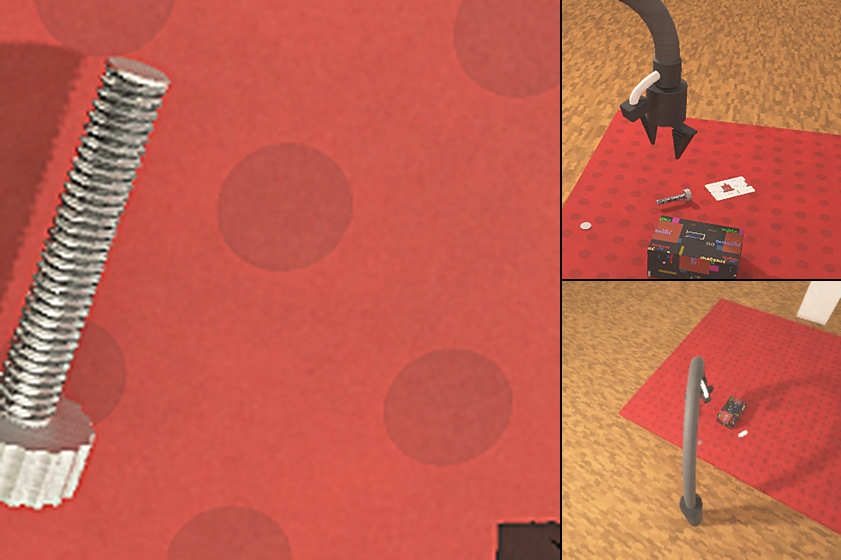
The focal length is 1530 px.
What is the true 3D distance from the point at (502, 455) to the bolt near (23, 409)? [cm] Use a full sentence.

The direct distance between the point at (502, 455) and the bolt near (23, 409) works out to 8.2 centimeters.

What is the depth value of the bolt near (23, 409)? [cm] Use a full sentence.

In camera coordinates, the bolt near (23, 409) has a depth of 23.0 centimeters.

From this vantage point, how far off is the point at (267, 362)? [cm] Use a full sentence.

From the lens, the point at (267, 362) is about 25.0 centimeters away.

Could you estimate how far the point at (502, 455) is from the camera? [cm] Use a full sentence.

Seen from the camera, the point at (502, 455) lies at a depth of 26.3 centimeters.

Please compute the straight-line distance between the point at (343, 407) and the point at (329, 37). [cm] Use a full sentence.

The actual distance between the point at (343, 407) and the point at (329, 37) is close to 6.2 centimeters.

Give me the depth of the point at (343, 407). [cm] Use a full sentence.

The z-distance from the camera to the point at (343, 407) is 25.5 centimeters.

